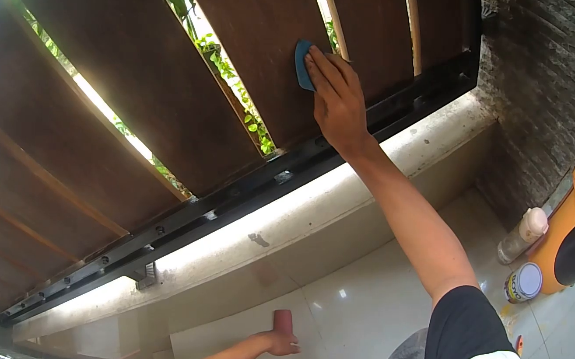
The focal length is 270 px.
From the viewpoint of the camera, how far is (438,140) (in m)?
0.557

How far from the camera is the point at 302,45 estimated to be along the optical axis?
0.331 meters

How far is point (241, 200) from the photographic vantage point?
494mm

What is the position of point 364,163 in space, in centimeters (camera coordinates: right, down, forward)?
(10.7, -2.2, 36.2)

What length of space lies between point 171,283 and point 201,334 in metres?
0.327

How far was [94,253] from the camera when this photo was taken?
0.443 metres

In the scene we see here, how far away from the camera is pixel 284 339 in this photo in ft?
1.642

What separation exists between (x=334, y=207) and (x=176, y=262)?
0.384 metres

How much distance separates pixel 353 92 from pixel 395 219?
0.175 meters

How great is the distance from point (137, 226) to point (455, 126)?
0.740 meters

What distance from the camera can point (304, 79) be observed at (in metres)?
0.333

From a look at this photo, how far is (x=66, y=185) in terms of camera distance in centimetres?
32.1

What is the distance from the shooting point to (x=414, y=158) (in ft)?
1.816

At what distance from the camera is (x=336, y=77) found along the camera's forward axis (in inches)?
13.03

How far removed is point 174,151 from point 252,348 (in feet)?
1.244

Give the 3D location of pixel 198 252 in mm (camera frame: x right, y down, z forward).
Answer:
(-203, 170, 580)

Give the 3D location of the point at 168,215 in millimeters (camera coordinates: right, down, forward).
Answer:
(-214, 65, 449)
